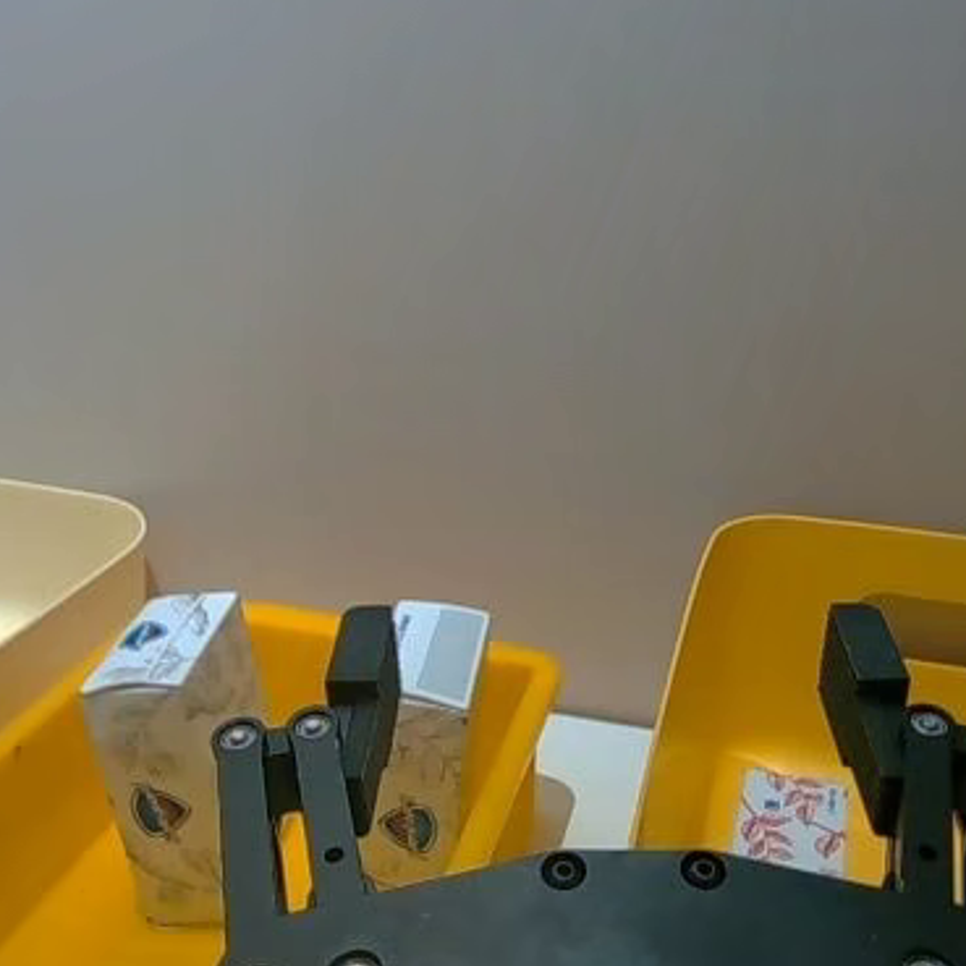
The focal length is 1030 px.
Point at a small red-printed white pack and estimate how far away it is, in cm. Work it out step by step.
Location: (786, 820)
Endpoints: (740, 812), (845, 829)
Size in the image = sqrt((845 - 740)^2 + (829 - 812)^2) = 106 px
Physical size ≈ 4.4 cm
Depth = focal length * physical size / size in the image = 1030 * 4.4 / 106 = 42.8 cm
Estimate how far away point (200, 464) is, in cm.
49.9
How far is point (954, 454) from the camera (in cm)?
41.3
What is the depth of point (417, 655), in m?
0.344
